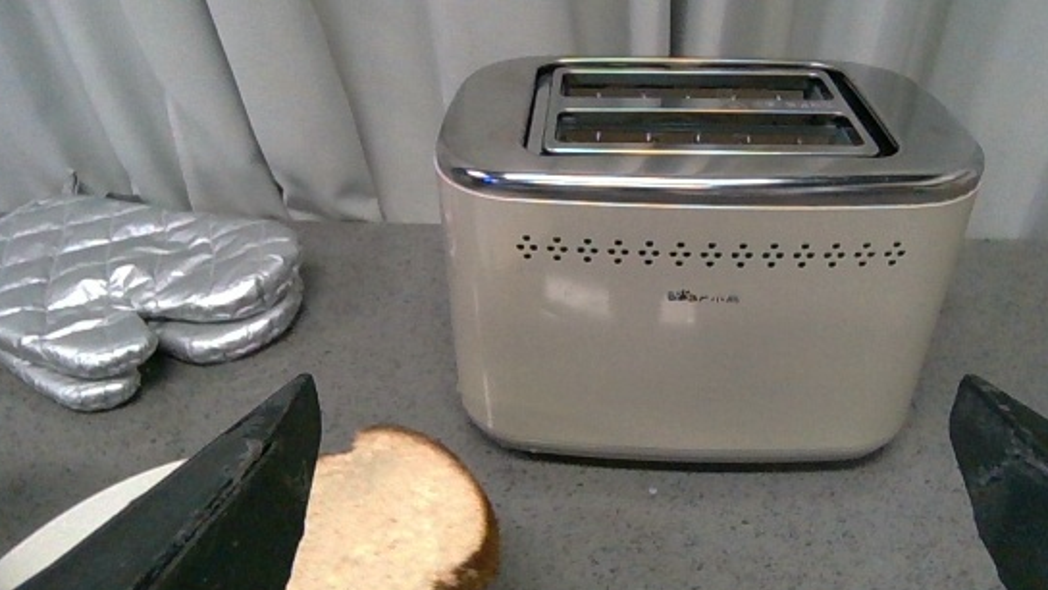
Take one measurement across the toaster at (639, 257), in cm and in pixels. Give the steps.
Physical size ≈ 23.2 cm
Edges: (447, 253), (951, 266)
Apparent size = sqrt((951 - 447)^2 + (266 - 253)^2) = 504 px
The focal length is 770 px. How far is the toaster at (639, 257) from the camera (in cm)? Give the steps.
Depth = focal length * physical size / apparent size = 770 * 23.2 / 504 = 35.4 cm
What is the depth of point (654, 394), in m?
0.38
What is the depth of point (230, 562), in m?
0.08
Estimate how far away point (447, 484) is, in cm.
31.0
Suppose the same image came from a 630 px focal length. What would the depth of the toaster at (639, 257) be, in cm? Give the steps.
Depth = focal length * physical size / apparent size = 630 * 23.2 / 504 = 29.0 cm
